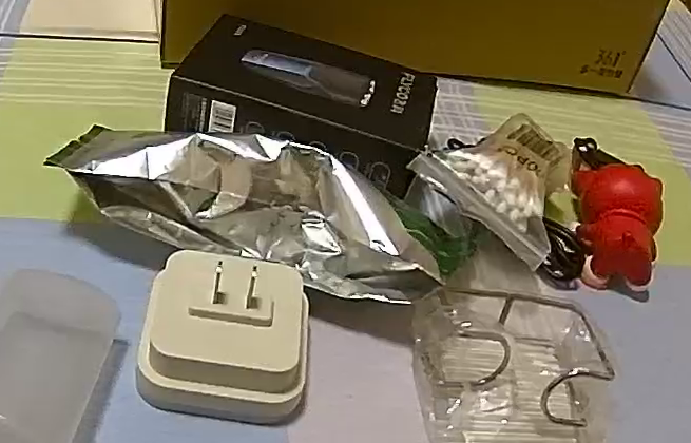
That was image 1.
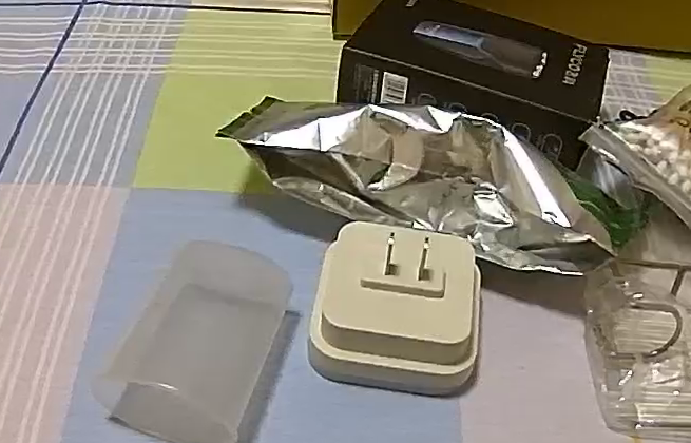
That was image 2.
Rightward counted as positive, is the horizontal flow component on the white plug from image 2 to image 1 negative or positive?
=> negative
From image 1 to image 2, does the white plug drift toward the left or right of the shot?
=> right
